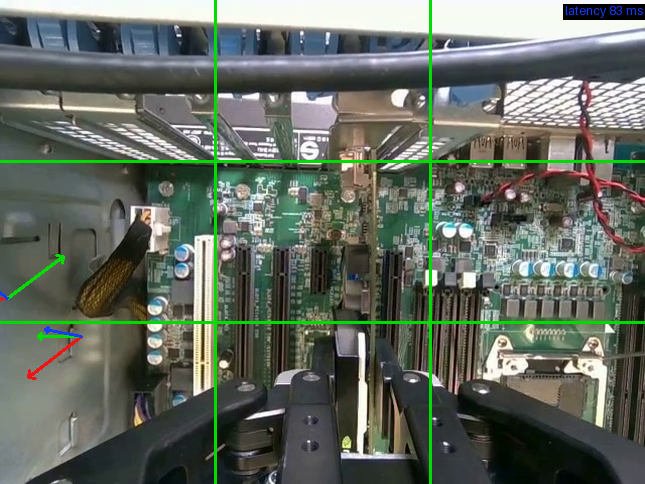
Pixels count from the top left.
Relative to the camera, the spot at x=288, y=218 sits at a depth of 22 centimeters.
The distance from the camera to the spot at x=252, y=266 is 22 centimeters.
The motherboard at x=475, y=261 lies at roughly 23 centimeters from the camera.
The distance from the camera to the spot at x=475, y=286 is 21 centimeters.
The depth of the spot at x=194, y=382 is 22 centimeters.
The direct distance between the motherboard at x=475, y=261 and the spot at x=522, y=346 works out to 6 centimeters.
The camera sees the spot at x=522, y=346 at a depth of 23 centimeters.
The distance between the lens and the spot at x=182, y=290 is 22 centimeters.
